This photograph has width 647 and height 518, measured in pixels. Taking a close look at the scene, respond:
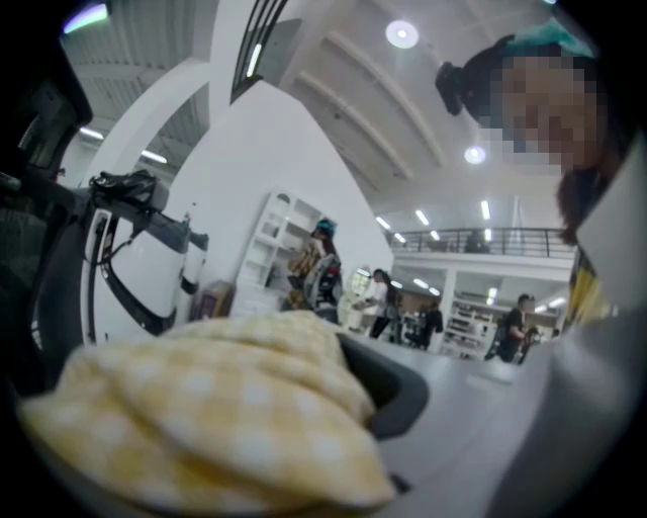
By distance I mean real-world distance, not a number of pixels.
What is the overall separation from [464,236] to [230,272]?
598.1 cm

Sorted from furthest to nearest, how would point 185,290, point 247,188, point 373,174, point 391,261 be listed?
1. point 373,174
2. point 391,261
3. point 247,188
4. point 185,290

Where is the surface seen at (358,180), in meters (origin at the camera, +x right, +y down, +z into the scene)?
(1.496, -3.586, 6.358)

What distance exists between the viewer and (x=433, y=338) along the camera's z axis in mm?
3318

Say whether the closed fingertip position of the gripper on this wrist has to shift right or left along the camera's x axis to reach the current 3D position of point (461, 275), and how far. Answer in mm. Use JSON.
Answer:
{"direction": "right", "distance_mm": 4119}

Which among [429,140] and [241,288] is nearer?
[241,288]

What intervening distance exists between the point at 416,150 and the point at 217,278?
6.615 m

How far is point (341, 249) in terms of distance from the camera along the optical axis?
7.805 ft

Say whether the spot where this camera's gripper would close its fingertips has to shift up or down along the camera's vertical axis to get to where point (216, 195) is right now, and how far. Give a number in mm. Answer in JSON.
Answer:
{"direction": "up", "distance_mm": 750}

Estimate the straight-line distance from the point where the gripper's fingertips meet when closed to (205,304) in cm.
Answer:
127.2

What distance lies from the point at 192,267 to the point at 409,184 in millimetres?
7225

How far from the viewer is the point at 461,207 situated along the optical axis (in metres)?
4.410

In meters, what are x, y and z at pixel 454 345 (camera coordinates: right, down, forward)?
(3.752, 2.501, 3.281)

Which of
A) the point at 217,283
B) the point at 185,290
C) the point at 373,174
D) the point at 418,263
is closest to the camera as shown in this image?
the point at 185,290

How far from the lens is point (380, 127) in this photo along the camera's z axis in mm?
3963

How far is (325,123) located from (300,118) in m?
3.670

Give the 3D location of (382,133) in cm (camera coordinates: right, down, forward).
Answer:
(195.3, -432.4, 412.4)

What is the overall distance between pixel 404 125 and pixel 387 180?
2693 millimetres

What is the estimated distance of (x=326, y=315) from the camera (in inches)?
47.52

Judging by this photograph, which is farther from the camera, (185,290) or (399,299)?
(399,299)

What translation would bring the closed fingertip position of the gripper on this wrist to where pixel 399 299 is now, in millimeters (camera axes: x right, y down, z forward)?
(920, 450, 1644)

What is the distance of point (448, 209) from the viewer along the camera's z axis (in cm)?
479.3

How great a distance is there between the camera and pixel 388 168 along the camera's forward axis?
5.451 m

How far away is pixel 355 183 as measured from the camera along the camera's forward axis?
2.521 meters

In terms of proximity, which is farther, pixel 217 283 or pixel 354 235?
pixel 354 235

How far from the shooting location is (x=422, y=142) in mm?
3853

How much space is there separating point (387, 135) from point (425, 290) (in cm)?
613.9
